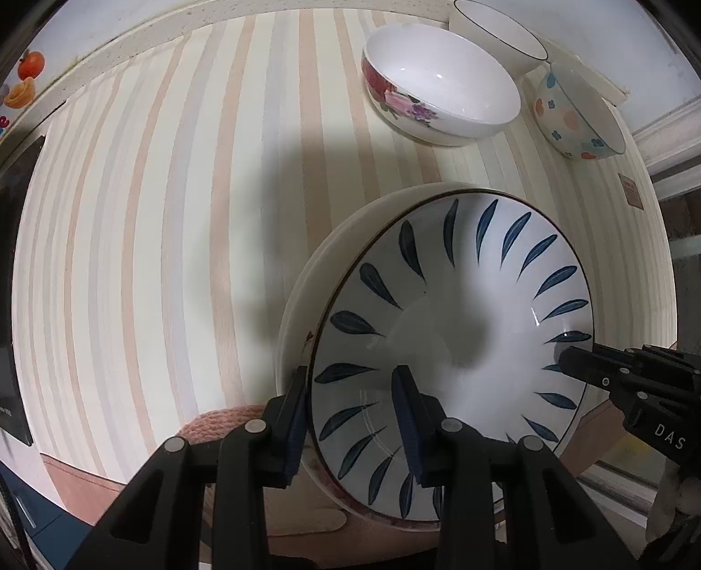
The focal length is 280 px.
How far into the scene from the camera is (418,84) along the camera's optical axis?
0.189 m

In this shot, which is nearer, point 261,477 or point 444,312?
point 261,477

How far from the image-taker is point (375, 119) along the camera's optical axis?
0.177 metres

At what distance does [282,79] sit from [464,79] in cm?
16.8

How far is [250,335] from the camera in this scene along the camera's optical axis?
14.8 cm

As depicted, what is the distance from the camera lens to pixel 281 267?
15.6 centimetres

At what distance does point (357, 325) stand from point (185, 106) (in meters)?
0.232

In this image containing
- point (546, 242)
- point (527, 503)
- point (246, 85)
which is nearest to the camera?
point (527, 503)

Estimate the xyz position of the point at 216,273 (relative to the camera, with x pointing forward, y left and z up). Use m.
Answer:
(0.151, 0.079, 0.007)

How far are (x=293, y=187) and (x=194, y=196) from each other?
0.068m

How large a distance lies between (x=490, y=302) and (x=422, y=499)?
0.357 ft

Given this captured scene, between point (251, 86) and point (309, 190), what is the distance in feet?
0.401

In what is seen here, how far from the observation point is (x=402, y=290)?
12.8cm

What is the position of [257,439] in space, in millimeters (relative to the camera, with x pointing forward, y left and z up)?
(66, 26, -43)

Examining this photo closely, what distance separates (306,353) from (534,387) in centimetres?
12.8

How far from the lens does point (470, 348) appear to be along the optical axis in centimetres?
13.4

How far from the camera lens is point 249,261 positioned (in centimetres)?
15.4

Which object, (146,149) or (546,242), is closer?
(546,242)

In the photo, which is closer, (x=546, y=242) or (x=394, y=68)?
(x=546, y=242)

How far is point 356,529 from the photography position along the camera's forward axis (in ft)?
0.432

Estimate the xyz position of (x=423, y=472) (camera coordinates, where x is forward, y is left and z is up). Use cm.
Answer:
(6.0, -2.0, -4.9)

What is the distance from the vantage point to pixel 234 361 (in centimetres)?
14.3

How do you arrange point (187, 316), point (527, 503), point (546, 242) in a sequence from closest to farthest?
point (527, 503) < point (546, 242) < point (187, 316)
